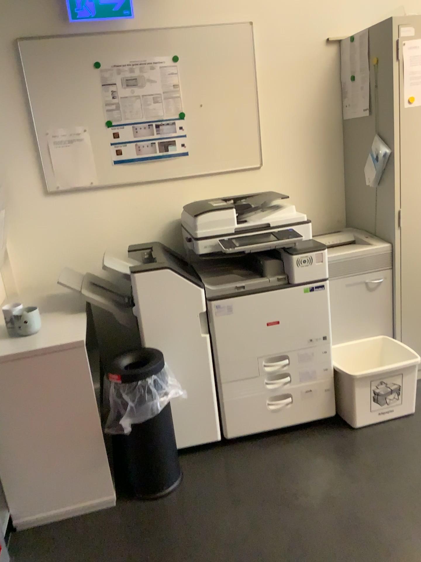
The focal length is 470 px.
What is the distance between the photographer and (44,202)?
247 cm

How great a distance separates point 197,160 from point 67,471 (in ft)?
5.49

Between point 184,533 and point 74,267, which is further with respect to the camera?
point 74,267

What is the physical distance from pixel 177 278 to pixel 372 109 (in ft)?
4.52

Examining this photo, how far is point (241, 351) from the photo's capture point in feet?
7.09

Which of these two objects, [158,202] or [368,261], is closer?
[368,261]

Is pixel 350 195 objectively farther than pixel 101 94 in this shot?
Yes

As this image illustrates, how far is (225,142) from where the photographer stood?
2605mm

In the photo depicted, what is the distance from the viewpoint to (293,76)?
262 cm

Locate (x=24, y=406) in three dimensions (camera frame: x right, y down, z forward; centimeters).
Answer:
(-71, 50, 179)

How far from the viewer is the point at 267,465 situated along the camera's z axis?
2127 mm

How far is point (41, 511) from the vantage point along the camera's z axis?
189cm

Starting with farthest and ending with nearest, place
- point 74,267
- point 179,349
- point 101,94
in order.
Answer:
point 74,267 → point 101,94 → point 179,349

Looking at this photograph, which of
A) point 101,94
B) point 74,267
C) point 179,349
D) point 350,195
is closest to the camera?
point 179,349

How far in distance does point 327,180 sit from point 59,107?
1.55 meters

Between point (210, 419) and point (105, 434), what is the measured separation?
495mm

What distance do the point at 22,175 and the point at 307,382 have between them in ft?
5.86

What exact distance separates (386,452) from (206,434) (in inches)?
32.7

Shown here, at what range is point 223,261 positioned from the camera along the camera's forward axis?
2385mm

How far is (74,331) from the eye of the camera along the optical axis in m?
1.88

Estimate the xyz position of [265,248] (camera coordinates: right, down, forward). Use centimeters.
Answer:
(26, -12, 217)

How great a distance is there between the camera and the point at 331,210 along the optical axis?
9.30 feet

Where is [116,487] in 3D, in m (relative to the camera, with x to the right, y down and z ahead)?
(-0.41, 0.93, 2.04)
